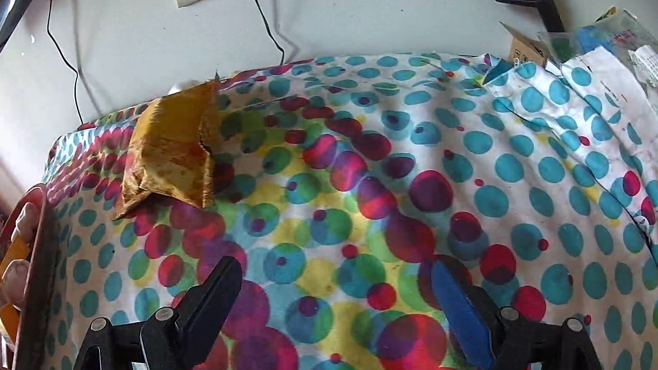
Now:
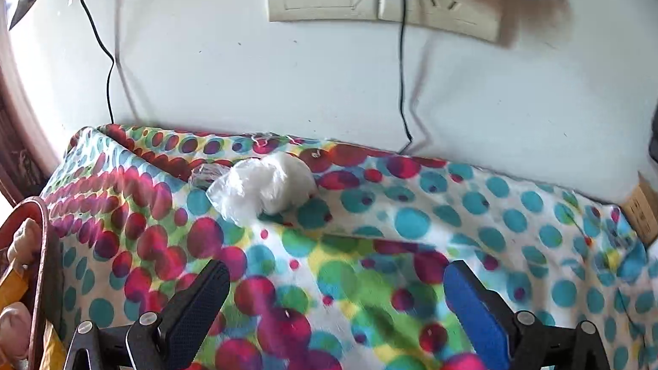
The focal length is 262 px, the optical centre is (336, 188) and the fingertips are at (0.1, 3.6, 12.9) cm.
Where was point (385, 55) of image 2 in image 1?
[249, 4]
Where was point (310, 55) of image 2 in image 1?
[207, 20]
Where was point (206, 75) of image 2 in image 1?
[145, 57]
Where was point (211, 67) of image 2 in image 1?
[148, 50]
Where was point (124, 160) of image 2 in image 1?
[98, 132]
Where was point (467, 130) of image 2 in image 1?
[320, 31]
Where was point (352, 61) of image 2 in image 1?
[231, 15]
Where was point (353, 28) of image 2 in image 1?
out of view
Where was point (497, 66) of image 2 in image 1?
out of view
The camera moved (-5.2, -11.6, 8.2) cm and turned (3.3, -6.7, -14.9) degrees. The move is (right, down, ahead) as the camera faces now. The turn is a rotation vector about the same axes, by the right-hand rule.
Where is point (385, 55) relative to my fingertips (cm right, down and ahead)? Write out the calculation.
In image 1: (249, 4)
Lens distortion: too large to triangulate
Depth by eye ≈ 17.4 cm
Right of the camera ≈ 3.6 cm
Down from the camera ≈ -9.8 cm
Offset = (right, down, depth) − fingertips = (3.6, -9.8, 17.4) − (0.1, 3.6, 12.9) = (3.5, -13.4, 4.5) cm
Between the fingers? no
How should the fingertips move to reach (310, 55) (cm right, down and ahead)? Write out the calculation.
In image 1: (207, 20)
Lens distortion: too large to triangulate
Depth by eye ≈ 18.8 cm
Right of the camera ≈ -2.0 cm
Down from the camera ≈ -10.5 cm
Offset = (right, down, depth) − fingertips = (-2.0, -10.5, 18.8) − (0.1, 3.6, 12.9) = (-2.1, -14.1, 5.9) cm
Between the fingers? no
